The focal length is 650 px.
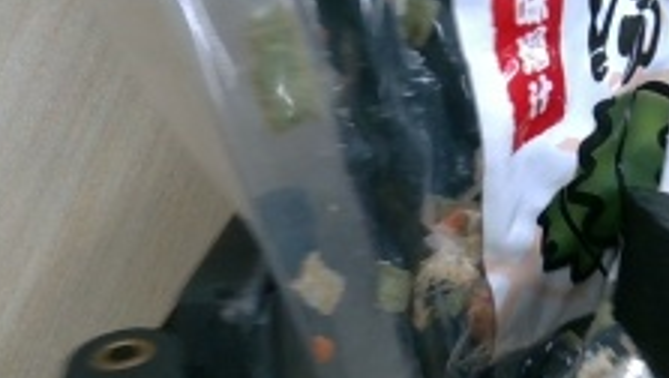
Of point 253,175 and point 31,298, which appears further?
point 31,298

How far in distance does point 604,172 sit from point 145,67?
0.308 feet

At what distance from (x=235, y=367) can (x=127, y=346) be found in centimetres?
1.1

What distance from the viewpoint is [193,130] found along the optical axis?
0.448ft

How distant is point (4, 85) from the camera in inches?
5.02

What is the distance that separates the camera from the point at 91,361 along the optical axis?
67 mm

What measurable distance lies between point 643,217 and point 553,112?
0.020 m

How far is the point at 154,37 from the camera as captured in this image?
0.142 m

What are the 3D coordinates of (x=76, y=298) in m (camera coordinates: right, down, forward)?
(-0.044, 0.019, 0.116)

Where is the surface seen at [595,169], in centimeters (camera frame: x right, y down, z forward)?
(3.7, -0.3, 8.9)

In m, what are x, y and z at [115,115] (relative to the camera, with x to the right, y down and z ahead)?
(-0.042, -0.014, 0.132)

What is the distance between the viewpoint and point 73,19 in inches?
5.42

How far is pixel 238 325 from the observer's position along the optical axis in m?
0.071

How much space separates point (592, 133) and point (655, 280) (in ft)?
0.071

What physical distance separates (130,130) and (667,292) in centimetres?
10.1

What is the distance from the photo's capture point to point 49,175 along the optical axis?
12.3cm

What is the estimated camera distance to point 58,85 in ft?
0.429

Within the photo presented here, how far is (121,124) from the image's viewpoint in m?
0.132

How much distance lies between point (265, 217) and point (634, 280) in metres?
0.053

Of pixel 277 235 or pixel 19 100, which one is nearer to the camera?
pixel 277 235

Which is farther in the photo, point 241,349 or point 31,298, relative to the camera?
point 31,298
